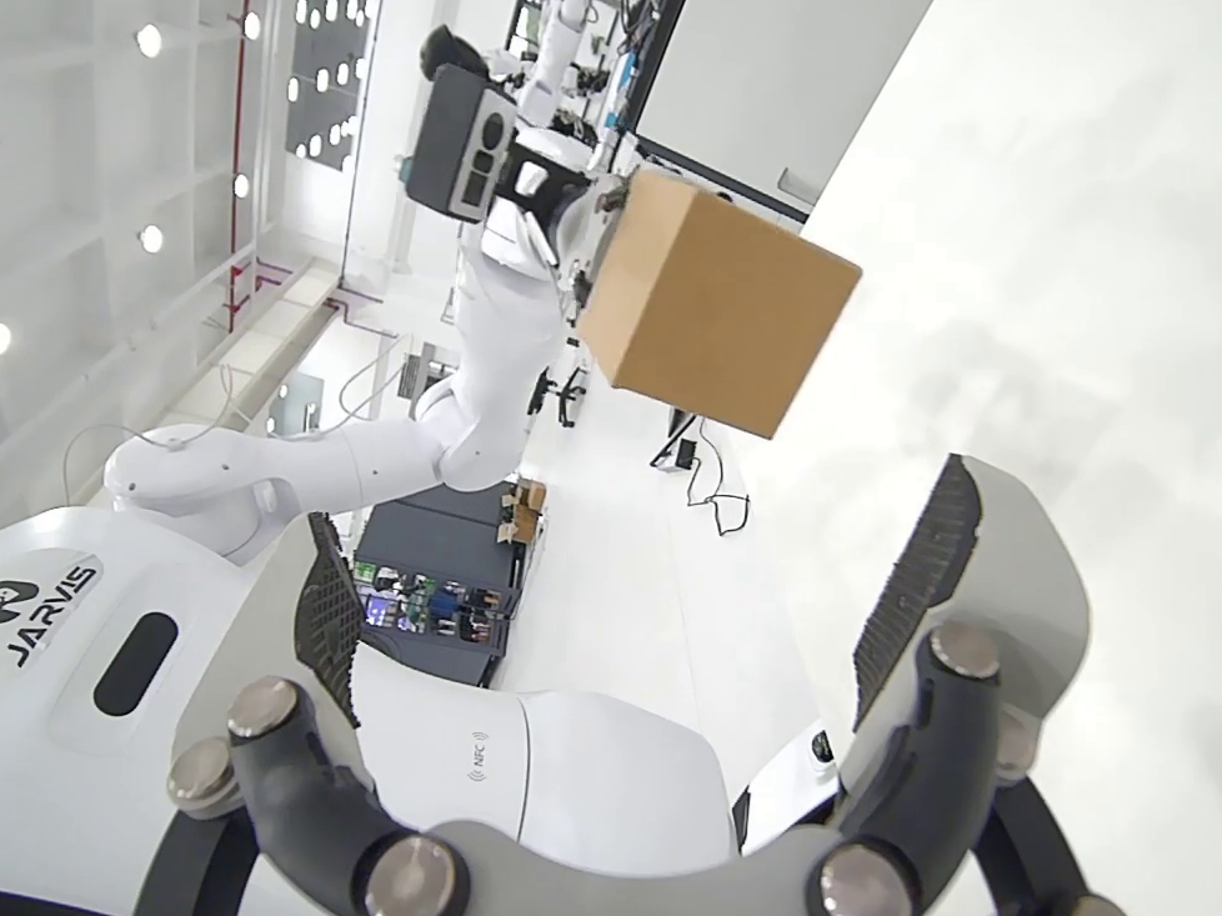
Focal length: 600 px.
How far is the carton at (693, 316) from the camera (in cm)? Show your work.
True size: about 8.2 cm
Edge pixels: (650, 398), (749, 210)
Size in pixels = sqrt((749 - 650)^2 + (398 - 210)^2) = 212 px
Distance = focal length * true size / size in pixels = 600 * 8.2 / 212 = 23.2 cm
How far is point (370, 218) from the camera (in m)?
5.985
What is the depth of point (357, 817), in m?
0.065
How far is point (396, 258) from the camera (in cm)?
614.3
